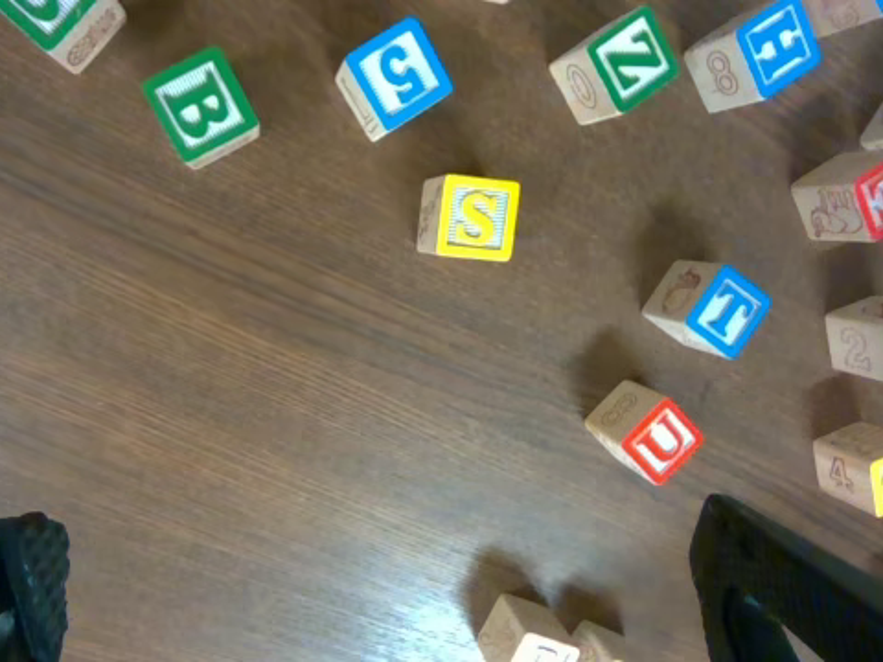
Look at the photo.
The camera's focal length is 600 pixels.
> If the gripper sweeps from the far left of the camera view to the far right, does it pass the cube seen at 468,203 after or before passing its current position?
after
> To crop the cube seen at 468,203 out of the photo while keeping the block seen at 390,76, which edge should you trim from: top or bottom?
bottom
